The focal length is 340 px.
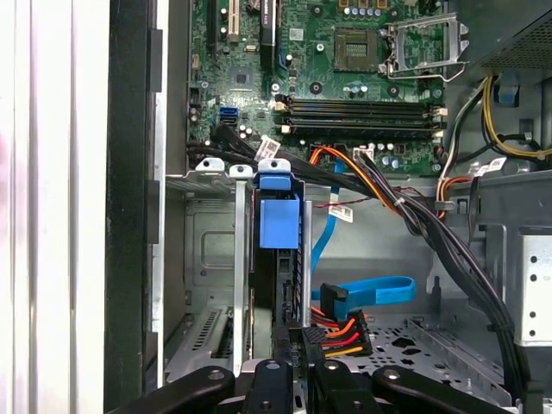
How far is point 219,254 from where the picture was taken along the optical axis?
0.337m

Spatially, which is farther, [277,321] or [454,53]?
[454,53]

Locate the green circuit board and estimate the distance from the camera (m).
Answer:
(345, 78), 0.330 m

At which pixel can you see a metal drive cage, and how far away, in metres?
[216, 258], 0.337 metres

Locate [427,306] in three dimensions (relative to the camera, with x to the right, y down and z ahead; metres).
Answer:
(0.157, 0.097, 0.350)

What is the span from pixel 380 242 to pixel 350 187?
0.099m

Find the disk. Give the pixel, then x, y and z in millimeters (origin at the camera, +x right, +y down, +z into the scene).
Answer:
(279, 227), at (2, 8, 185)

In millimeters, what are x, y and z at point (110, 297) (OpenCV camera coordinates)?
(-80, 42, 165)

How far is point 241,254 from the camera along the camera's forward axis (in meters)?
0.187

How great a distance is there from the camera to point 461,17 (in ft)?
1.033

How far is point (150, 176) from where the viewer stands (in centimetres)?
17.1

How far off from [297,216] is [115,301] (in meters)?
0.102

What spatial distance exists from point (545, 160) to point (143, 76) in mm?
382

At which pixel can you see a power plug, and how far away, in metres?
(341,332), 0.186 metres

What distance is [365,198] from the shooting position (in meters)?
0.289

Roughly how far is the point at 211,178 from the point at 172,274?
0.108 metres

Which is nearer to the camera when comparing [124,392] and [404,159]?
[124,392]

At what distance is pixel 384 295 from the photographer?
189mm

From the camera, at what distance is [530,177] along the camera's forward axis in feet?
0.715

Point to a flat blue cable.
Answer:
[379,289]

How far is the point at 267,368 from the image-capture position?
0.357ft
